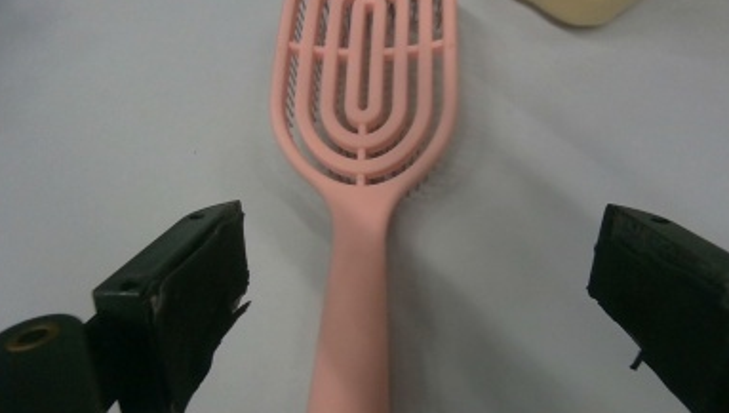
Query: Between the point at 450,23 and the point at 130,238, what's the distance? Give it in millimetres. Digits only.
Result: 167
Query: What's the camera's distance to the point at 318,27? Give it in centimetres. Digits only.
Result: 17.3
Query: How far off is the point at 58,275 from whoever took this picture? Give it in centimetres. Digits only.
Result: 19.1
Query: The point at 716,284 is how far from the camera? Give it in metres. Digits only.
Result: 0.062
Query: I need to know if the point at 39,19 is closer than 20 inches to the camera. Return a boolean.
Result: True
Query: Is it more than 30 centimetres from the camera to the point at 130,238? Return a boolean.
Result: False
